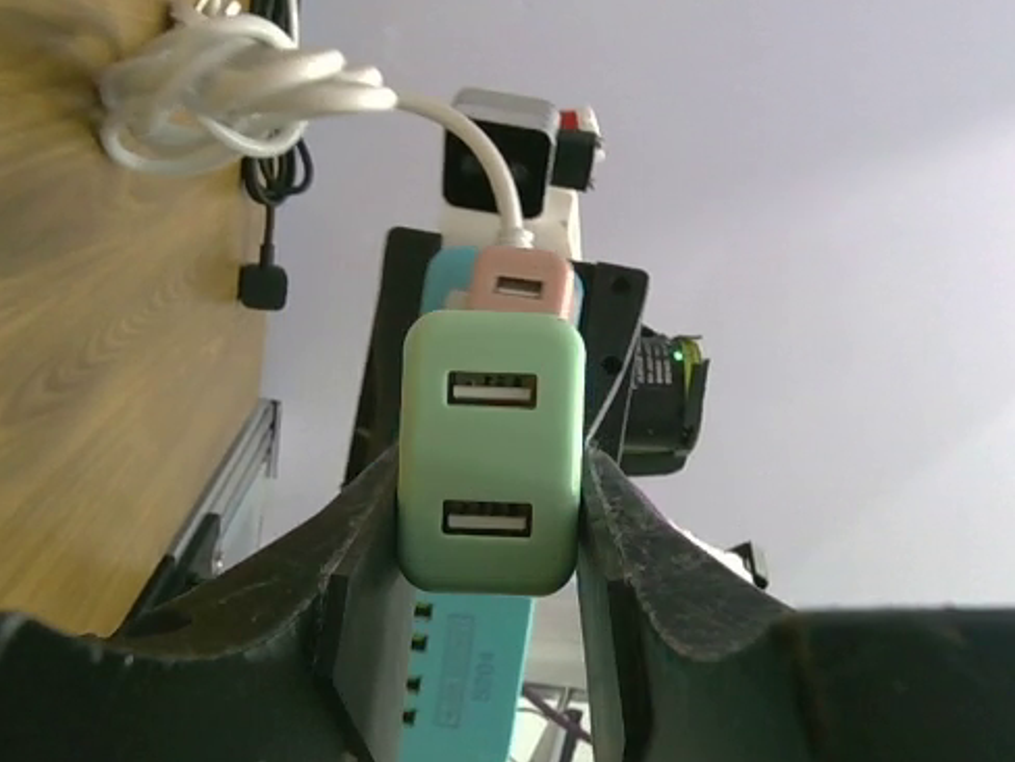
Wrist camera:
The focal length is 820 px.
Lengthwise, the mint-green USB plug comes in at around 4 cm.
Seen from the camera, the mint-green USB plug lies at a depth of 11 cm.
